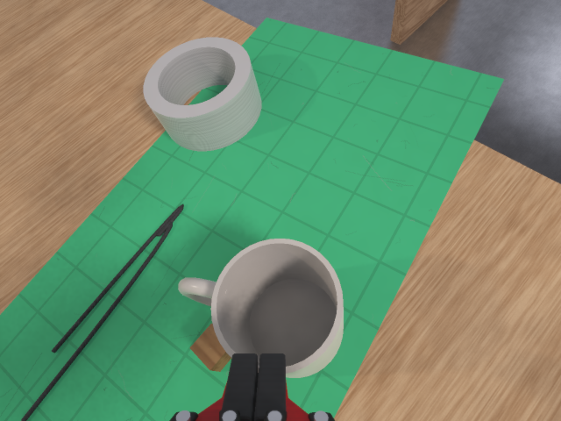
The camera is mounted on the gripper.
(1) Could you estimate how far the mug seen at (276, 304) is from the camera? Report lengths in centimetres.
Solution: It's roughly 25.3 cm from the lens.
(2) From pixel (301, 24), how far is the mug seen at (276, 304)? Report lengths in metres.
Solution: About 1.654 m, straight-line.
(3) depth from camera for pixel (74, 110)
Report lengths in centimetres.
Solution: It's about 40.0 cm away.
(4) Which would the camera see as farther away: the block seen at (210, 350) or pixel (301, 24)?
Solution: That's pixel (301, 24).
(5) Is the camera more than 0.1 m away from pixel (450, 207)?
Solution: Yes.
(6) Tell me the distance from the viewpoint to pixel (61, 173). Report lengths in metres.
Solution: Somewhere near 0.357 m.
